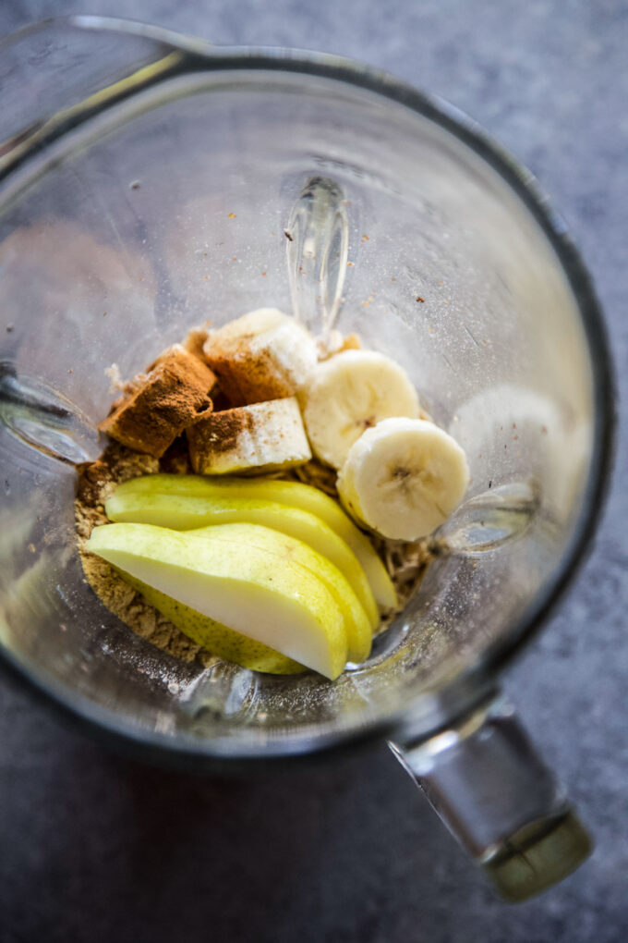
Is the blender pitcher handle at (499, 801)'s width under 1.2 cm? no
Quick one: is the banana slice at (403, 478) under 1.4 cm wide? no
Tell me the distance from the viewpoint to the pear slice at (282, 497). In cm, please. 25.7
